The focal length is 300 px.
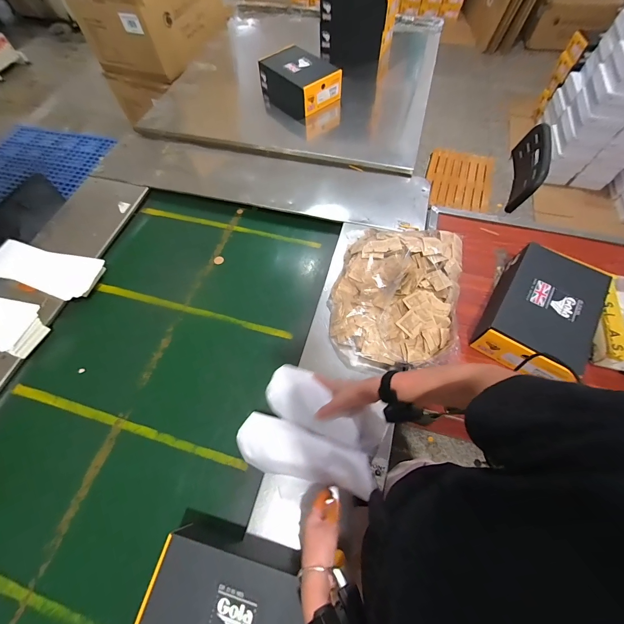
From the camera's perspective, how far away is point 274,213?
45.23 inches

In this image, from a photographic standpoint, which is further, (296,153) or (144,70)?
(144,70)

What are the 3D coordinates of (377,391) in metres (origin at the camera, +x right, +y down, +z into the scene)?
(0.120, 0.148, 0.550)

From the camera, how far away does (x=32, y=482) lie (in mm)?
877

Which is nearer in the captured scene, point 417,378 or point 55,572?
point 417,378

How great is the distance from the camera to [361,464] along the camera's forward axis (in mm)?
576

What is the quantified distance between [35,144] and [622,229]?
346.4cm

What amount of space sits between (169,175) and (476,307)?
47.83 inches

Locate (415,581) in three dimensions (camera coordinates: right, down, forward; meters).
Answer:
(0.154, 0.401, 0.442)

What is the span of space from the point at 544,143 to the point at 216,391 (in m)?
1.440

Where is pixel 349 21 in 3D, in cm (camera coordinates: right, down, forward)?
(17.4, -134.9, 138.1)

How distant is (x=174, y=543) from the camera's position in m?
0.554

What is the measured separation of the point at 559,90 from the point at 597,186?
681mm

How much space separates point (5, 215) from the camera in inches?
41.52

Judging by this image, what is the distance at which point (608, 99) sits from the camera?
148.0 centimetres

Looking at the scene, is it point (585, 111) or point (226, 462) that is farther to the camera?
point (585, 111)

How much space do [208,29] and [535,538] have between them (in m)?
2.419

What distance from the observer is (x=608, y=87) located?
4.852ft

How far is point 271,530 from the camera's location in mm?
638

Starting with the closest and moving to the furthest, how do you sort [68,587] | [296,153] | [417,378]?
1. [417,378]
2. [68,587]
3. [296,153]

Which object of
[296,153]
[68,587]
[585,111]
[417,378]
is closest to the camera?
[417,378]

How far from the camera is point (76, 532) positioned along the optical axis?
69.5 centimetres

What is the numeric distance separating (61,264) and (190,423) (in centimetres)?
68.6
